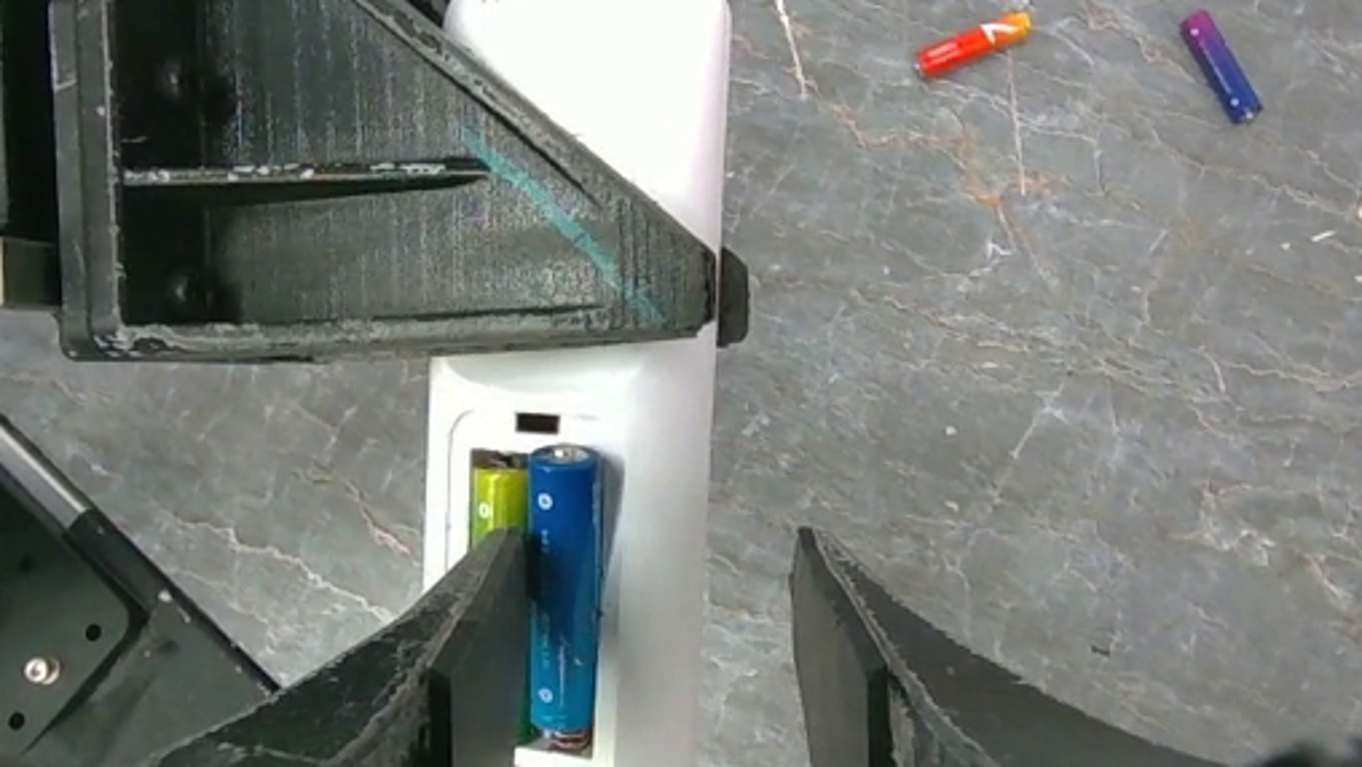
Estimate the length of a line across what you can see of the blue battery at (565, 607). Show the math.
True span ≈ 4.3 cm
Edge pixels: (565, 449), (565, 746)
Apparent span = 746 - 449 = 297 px
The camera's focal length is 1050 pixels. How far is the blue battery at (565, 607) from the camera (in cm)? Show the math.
Depth = focal length × true span / apparent span = 1050 × 4.3 / 297 = 15.2 cm
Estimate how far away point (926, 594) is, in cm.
35.2
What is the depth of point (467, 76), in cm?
14.0
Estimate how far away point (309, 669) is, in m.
0.37
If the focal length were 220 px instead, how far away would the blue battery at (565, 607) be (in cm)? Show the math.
Depth = focal length × true span / apparent span = 220 × 4.3 / 297 = 3.2 cm
